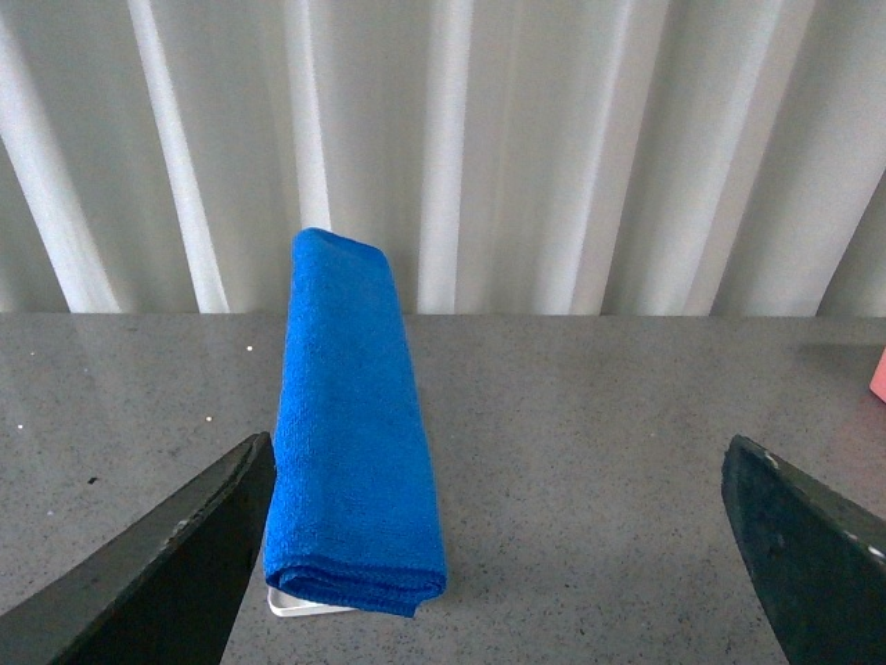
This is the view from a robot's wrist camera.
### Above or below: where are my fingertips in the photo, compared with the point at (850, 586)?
above

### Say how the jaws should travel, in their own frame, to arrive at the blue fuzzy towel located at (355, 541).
left by 2.0 in, down by 5.7 in and forward by 4.0 in

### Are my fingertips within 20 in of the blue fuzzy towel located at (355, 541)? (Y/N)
Y

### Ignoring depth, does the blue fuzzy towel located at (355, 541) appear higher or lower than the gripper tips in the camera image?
lower

